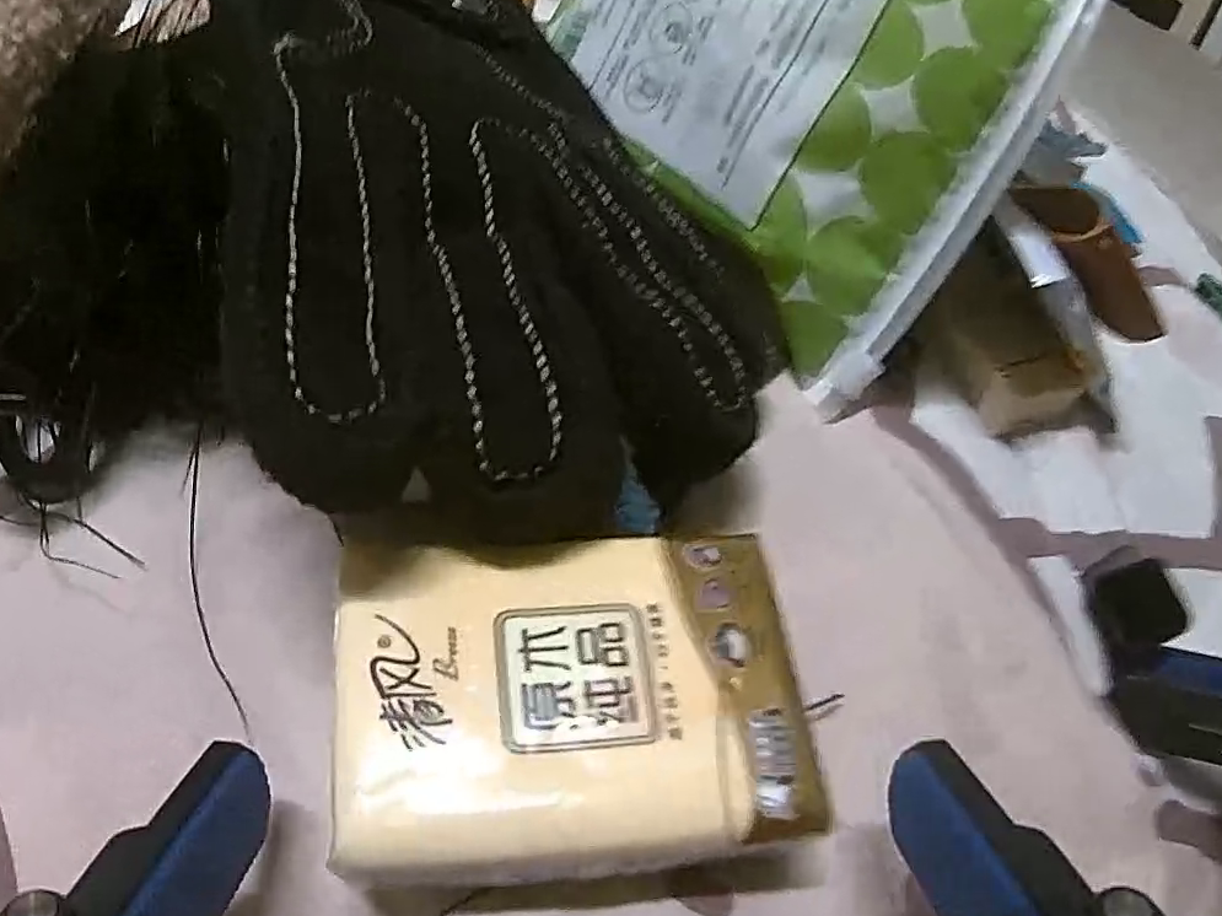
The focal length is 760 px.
Q: Suppose the frame gets spun around a half turn. Would the green dotted pouch @ (841,90) then be to the left or right of the yellow tissue pack @ (569,711)?
A. left B. right
A: A
Q: If the green dotted pouch @ (841,90) must leave the photo by the nearest side, which way does it travel, right or left?
A. left B. right
A: B
